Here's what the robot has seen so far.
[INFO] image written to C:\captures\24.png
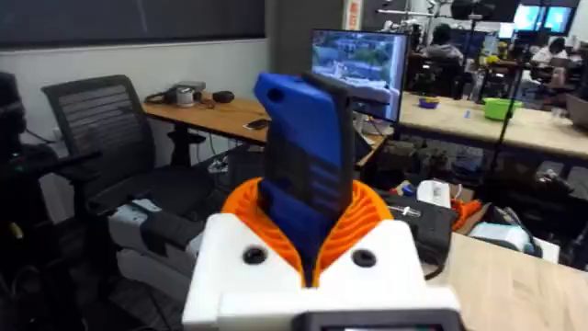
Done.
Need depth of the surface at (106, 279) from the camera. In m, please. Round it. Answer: 1.6
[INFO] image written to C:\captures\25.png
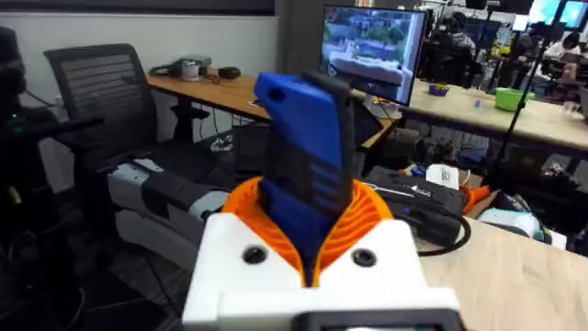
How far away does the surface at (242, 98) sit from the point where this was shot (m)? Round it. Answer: 1.7
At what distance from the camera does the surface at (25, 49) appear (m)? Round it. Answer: 1.5
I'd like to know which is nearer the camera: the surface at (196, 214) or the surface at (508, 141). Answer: surface at (196, 214)
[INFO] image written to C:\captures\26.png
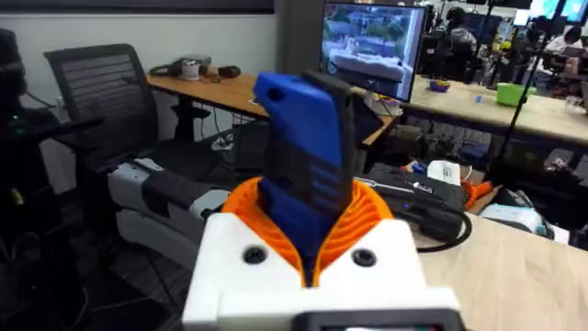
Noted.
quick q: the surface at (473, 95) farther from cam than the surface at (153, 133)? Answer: Yep
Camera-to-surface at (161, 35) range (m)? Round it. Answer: 2.1
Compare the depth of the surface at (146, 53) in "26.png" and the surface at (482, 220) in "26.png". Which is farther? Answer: surface at (146, 53) in "26.png"
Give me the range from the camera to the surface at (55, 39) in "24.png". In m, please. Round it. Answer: 1.7
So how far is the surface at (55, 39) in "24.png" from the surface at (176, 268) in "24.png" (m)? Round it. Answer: 1.8
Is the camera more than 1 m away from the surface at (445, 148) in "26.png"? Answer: Yep
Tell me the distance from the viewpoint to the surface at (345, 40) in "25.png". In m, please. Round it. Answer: 1.4
